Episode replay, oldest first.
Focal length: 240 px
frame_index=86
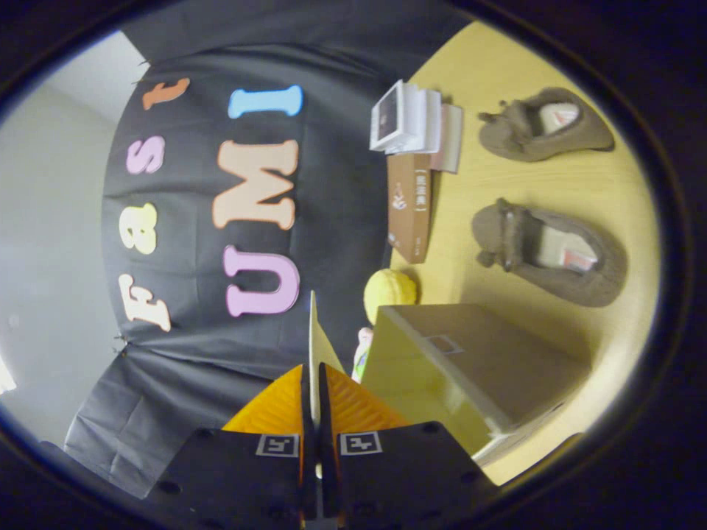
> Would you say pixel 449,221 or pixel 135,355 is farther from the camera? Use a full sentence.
Of pixel 449,221 and pixel 135,355, the one farther from the camera is pixel 135,355.
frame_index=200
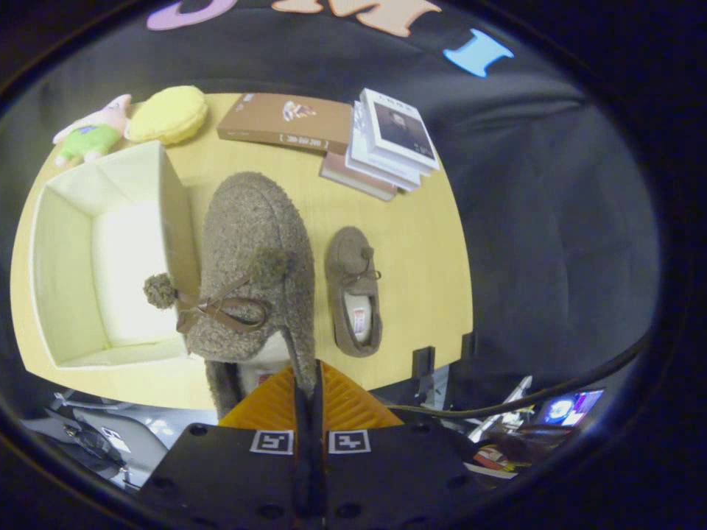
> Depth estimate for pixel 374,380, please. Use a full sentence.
From where the picture was taken, pixel 374,380 is about 411mm away.
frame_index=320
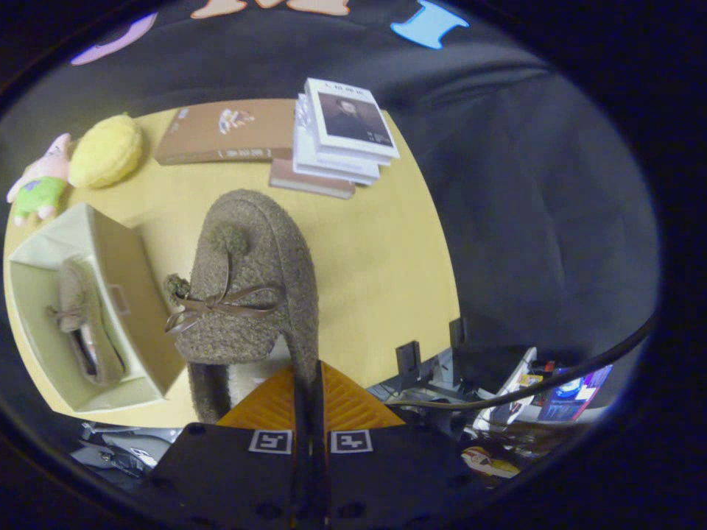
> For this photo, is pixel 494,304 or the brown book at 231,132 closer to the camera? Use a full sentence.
Between the brown book at 231,132 and pixel 494,304, the nearer to the camera turns out to be the brown book at 231,132.
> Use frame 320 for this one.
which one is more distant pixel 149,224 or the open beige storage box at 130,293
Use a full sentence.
When pixel 149,224 and the open beige storage box at 130,293 are compared by camera distance, the farther is pixel 149,224.
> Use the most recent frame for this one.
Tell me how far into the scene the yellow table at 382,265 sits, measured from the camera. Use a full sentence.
The distance from the camera to the yellow table at 382,265 is 479mm.
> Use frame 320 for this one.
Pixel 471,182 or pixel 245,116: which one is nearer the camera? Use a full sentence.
Measured from the camera, the closer of pixel 471,182 and pixel 245,116 is pixel 245,116.
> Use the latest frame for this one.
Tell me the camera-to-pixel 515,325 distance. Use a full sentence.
The distance between the lens and pixel 515,325 is 862mm.
